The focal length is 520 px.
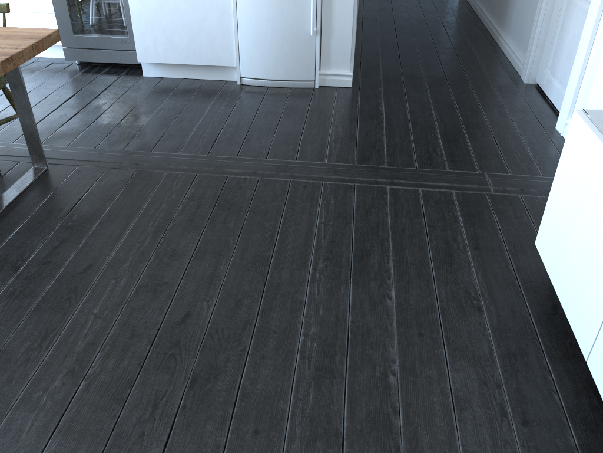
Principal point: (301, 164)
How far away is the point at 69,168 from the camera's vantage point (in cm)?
291

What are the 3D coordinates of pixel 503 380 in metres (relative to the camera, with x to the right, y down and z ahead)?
(0.68, 0.72, 1.74)

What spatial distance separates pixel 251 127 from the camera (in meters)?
3.37

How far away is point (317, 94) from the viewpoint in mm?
3865

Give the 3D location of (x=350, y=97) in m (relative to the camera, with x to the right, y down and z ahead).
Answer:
(0.36, -0.49, 3.81)

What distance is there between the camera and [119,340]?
1.87 meters

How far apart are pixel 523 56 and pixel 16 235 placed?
3823 mm

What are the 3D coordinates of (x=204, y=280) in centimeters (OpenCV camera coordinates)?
(-40, 48, 214)

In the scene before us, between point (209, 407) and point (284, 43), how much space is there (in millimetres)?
2715

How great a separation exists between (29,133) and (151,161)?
0.65 m

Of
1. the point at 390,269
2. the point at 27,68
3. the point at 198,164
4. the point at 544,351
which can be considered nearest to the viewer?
the point at 544,351

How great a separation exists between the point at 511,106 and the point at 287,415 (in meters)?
2.85

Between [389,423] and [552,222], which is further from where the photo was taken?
[552,222]

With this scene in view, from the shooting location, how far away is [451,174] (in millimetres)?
2872

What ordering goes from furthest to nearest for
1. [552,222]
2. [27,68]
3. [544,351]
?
[27,68] → [552,222] → [544,351]

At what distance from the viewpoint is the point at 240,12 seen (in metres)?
3.73

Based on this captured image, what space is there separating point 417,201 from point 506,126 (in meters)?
1.16

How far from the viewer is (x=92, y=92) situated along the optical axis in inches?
152

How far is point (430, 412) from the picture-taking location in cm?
163

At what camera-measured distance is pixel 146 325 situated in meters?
1.93

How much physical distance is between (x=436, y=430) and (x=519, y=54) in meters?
3.54

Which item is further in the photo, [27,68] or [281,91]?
[27,68]

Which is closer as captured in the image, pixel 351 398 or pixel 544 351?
pixel 351 398
